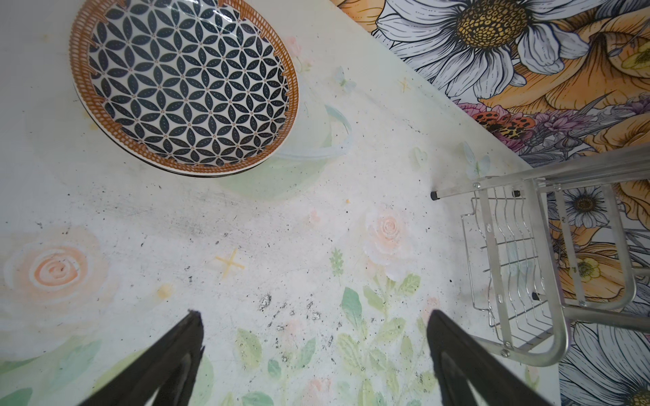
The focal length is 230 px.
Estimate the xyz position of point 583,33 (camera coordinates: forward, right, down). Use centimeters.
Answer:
(36.0, 42.0, -23.8)

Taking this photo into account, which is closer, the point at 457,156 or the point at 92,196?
the point at 92,196

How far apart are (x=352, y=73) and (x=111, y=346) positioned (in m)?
0.45

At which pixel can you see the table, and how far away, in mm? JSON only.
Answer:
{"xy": [246, 229], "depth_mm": 270}

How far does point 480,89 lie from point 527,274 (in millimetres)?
417

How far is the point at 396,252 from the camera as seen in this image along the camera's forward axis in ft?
1.21

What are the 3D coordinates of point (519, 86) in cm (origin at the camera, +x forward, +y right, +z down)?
(46.1, 41.0, -20.6)

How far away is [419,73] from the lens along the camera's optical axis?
486 millimetres

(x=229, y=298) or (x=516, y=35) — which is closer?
(x=229, y=298)

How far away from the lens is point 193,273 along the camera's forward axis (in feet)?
0.78

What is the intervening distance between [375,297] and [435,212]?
7.75 inches

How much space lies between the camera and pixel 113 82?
0.697 ft

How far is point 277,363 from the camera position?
261 mm

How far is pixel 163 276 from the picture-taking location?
8.92 inches

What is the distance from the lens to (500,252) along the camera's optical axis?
50.5 cm

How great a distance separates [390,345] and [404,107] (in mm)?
382

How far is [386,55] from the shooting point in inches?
17.31

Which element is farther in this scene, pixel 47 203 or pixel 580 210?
pixel 580 210
